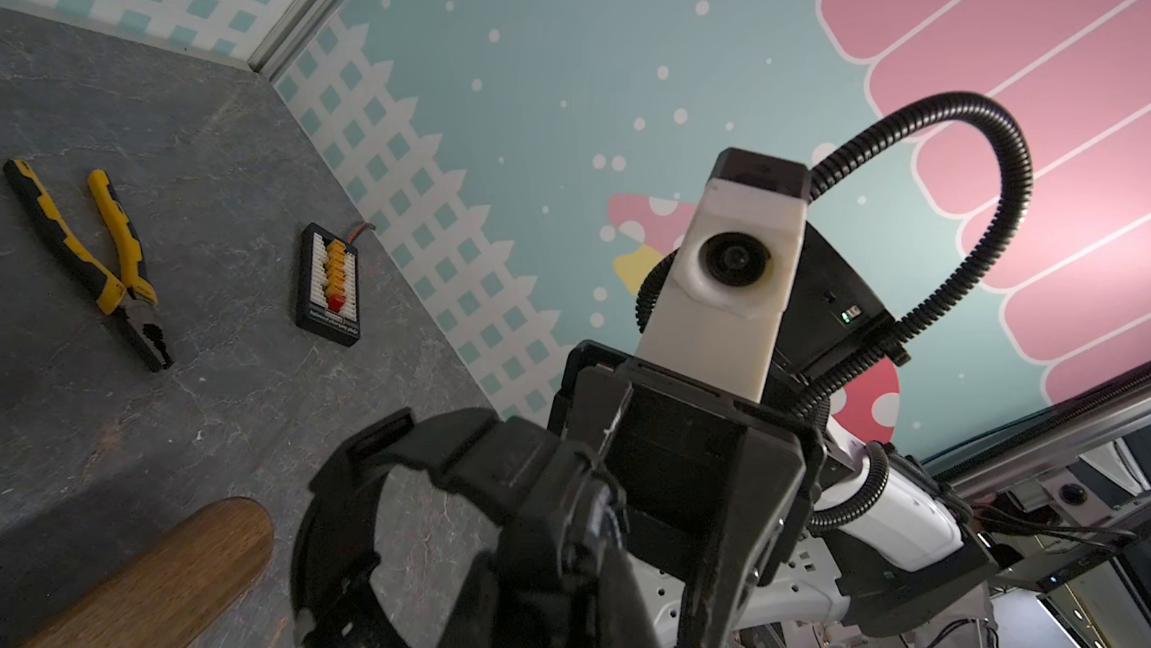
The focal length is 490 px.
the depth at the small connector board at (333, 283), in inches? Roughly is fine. 22 in
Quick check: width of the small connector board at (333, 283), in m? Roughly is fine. 0.07 m
